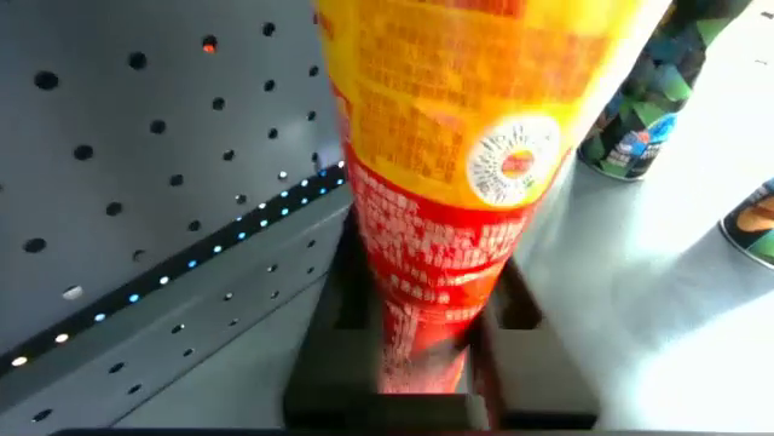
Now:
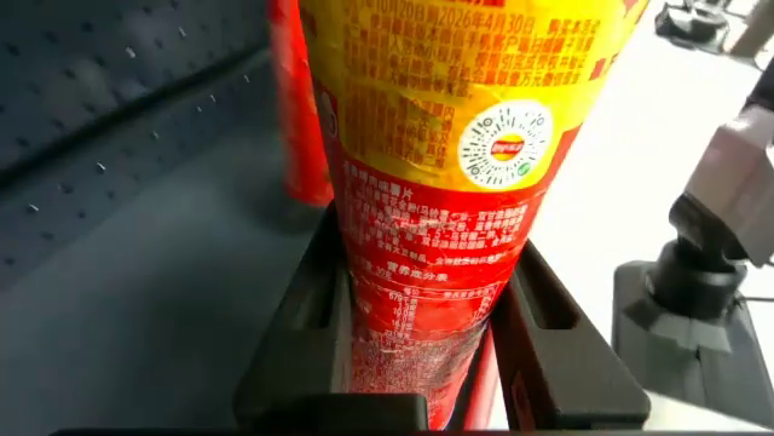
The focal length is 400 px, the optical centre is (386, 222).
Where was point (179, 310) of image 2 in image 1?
out of view
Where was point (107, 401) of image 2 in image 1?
out of view
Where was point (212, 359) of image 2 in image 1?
out of view
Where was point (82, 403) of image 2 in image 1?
out of view
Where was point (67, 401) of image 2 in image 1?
out of view
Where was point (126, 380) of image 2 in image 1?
out of view
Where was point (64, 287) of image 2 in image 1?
out of view
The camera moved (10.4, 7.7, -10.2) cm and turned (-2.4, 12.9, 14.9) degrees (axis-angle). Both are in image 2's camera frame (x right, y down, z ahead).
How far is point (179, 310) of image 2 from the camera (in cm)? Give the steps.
In image 1: out of view, so can't triangulate
Depth ≈ 22.4 cm
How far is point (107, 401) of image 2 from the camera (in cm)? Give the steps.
In image 1: out of view, so can't triangulate
Depth ≈ 18.3 cm
